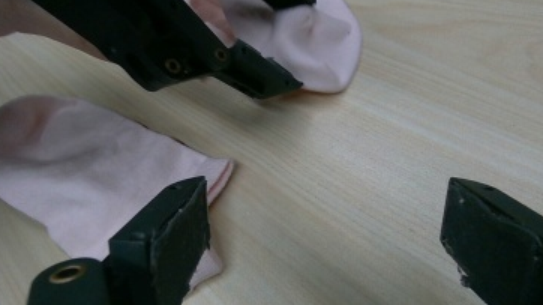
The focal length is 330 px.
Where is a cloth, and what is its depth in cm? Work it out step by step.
Position in the image: (77, 164)
Endpoints: (65, 250), (121, 115)
Apparent size = sqrt((121 - 65)^2 + (250 - 115)^2) = 146 px
True size: about 8.6 cm
Depth = focal length * true size / apparent size = 330 * 8.6 / 146 = 19.4 cm
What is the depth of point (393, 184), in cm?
14.2
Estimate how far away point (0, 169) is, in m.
0.207
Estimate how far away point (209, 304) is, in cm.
13.8
